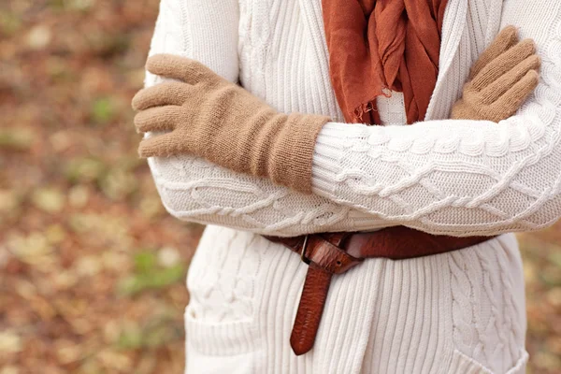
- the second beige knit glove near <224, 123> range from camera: 4.0 ft
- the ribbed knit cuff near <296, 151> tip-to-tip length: 0.3 ft
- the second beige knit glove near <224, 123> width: 0.3 ft
